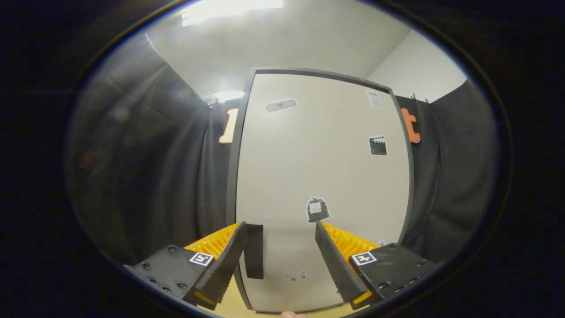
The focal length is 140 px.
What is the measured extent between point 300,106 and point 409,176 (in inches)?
9.74

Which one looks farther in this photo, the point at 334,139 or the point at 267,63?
the point at 267,63

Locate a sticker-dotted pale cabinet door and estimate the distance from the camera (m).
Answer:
(318, 176), 0.196 m

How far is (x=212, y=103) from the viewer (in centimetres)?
83.5

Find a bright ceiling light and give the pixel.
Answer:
(229,9)

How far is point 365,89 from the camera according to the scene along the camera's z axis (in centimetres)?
22.8

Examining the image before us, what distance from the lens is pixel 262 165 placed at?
197 millimetres

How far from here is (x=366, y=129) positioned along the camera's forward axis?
0.210 m

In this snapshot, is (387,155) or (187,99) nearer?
(387,155)

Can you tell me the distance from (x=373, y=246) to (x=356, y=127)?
7.84 inches

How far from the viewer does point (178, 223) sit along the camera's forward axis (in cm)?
56.3

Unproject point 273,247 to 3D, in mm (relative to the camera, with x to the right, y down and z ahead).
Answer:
(-19, 136, 177)

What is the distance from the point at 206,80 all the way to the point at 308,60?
122.8cm

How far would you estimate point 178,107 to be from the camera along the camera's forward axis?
22.24 inches

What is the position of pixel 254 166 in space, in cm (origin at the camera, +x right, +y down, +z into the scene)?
(-4.5, 0.3, 19.7)

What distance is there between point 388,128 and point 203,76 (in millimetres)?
1892

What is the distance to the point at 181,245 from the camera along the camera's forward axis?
0.525 meters

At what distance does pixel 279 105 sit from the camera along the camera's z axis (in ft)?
0.704

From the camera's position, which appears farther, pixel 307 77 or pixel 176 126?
pixel 176 126
